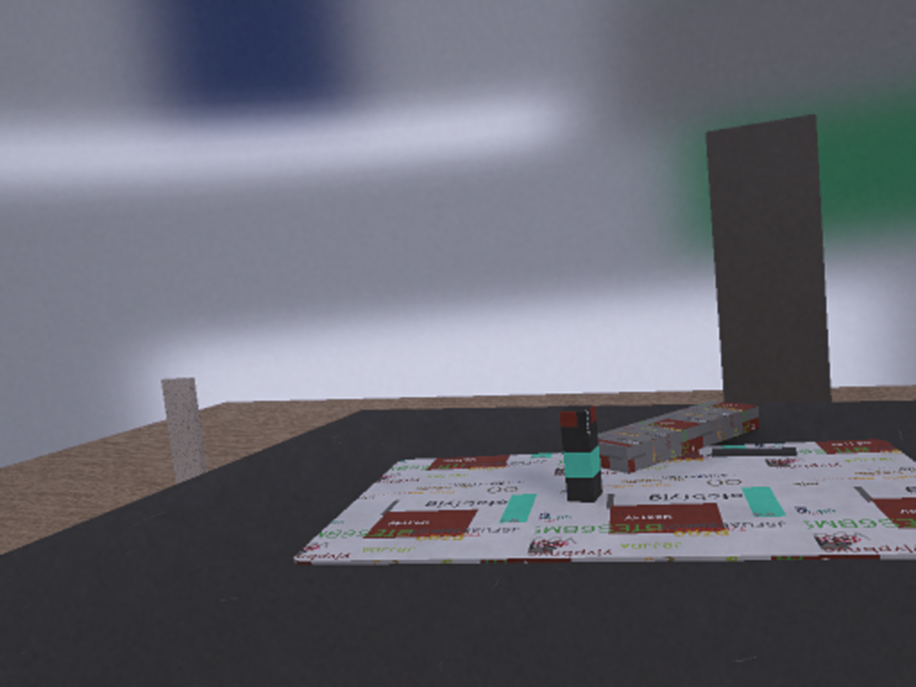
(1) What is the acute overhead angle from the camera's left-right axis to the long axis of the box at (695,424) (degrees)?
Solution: about 35°
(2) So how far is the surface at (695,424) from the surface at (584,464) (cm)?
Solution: about 18.1 cm
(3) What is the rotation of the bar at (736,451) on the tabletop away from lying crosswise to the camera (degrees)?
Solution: about 21°
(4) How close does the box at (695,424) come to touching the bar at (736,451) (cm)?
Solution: about 1.5 cm
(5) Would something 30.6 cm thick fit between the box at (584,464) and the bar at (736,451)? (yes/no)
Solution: no
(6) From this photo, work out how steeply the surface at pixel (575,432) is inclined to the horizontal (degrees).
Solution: about 90°
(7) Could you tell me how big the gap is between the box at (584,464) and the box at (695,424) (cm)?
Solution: about 5.9 cm
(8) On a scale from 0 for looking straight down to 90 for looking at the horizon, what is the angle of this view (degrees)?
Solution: about 84°
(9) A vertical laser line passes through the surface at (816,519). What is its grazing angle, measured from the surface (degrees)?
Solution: about 90°
